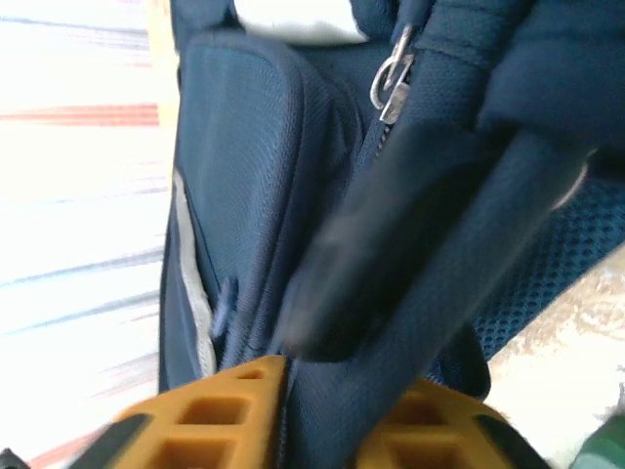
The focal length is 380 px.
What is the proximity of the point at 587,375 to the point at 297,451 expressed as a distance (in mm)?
132

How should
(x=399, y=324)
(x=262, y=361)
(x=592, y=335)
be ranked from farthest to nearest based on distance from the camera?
(x=592, y=335) > (x=262, y=361) > (x=399, y=324)

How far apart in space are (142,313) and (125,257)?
4.10 inches

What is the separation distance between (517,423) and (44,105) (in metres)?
0.633

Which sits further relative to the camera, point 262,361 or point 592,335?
point 592,335

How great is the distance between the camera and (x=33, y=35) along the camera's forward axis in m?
0.496

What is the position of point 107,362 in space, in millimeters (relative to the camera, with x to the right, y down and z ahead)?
(-347, 217, 634)

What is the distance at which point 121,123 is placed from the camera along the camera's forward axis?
1.887ft

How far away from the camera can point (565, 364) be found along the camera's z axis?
147 mm

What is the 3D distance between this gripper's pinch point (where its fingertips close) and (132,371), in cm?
68.4

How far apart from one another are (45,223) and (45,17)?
27.6cm

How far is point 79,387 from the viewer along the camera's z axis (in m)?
0.616

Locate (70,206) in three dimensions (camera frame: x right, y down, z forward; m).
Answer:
(-0.359, -0.040, 0.558)

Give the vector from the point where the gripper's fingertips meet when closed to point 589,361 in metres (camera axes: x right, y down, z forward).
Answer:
(0.101, 0.012, 0.046)

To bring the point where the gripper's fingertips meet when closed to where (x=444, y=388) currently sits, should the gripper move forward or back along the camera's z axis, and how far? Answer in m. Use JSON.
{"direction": "back", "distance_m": 0.022}

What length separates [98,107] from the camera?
1.815 feet

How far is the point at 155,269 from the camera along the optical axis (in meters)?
0.649

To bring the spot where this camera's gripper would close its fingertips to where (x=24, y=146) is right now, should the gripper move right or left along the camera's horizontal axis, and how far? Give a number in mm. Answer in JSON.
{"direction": "left", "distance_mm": 394}

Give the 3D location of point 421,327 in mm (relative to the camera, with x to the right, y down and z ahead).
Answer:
(16, 14, 58)

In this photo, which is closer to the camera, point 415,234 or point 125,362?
point 415,234

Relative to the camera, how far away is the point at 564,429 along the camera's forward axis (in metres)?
0.151

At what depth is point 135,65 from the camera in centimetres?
57.0

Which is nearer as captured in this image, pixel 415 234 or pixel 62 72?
pixel 415 234

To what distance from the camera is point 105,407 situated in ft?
2.129

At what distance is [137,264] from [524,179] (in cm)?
65.7

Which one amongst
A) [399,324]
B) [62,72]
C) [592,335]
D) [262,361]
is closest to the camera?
[399,324]
